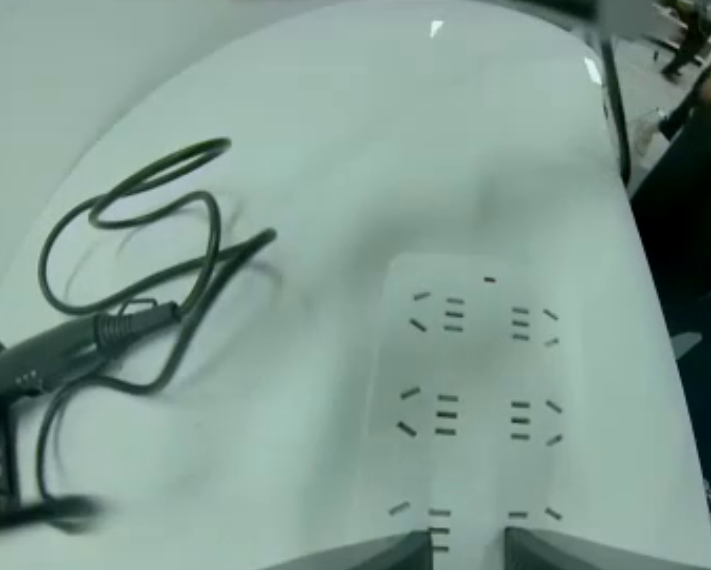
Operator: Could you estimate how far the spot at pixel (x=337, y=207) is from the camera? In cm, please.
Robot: Around 20.3 cm.
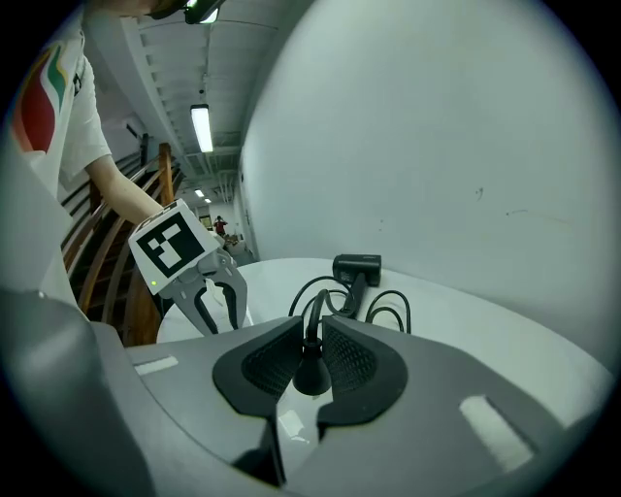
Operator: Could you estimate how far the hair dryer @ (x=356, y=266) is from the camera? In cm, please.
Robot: Around 33.6 cm.
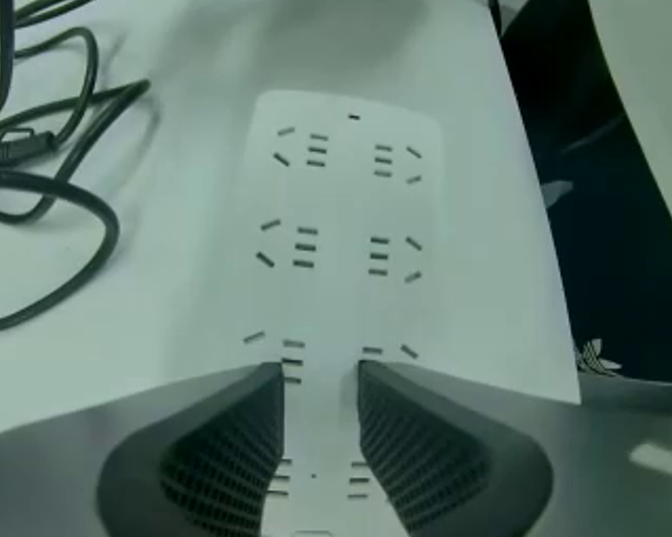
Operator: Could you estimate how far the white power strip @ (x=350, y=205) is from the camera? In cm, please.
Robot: Around 13.2 cm.
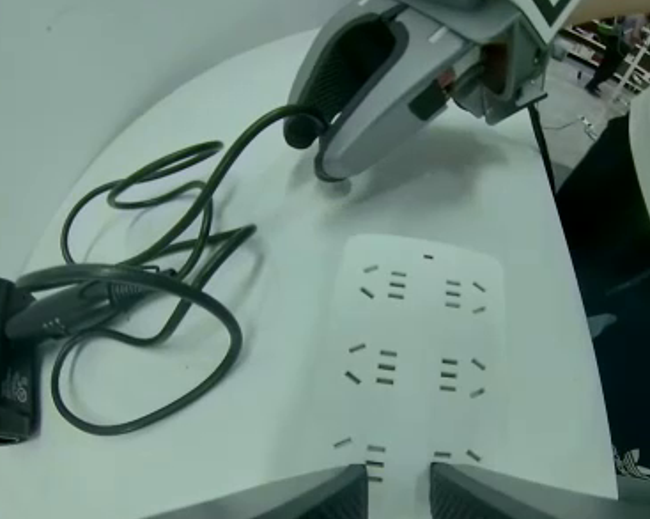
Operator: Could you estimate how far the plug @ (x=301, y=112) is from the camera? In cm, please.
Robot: Around 16.2 cm.
